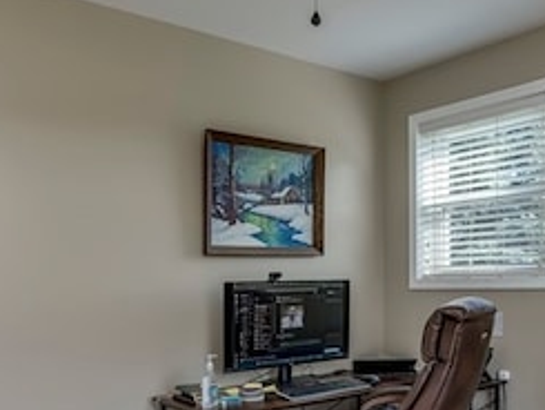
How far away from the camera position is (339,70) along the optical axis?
13.0 feet

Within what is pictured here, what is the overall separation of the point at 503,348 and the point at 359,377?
29.7 inches

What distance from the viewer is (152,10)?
3.27 metres

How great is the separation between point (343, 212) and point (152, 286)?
3.95ft

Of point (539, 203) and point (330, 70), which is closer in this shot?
point (539, 203)

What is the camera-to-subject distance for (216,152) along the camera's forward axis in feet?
11.3

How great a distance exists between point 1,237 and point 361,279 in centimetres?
188

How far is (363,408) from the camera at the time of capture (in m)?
3.07

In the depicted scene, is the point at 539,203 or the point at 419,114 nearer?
the point at 539,203

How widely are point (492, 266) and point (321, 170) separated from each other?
109 centimetres

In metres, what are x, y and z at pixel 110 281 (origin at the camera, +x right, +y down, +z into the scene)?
(-0.69, 0.36, 3.14)

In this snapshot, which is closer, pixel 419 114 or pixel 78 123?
pixel 78 123

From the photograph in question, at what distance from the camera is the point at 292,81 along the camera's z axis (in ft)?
12.4

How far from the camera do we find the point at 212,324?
3379mm

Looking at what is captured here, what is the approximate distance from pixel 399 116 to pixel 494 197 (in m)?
0.90

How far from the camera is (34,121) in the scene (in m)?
3.06

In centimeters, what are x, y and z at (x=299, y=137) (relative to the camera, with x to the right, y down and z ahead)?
(17, -36, 377)

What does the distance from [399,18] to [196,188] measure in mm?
1255

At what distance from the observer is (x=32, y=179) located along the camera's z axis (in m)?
3.02

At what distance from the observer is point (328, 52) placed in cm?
368

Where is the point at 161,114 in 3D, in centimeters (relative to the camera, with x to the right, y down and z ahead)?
(-48, -40, 336)
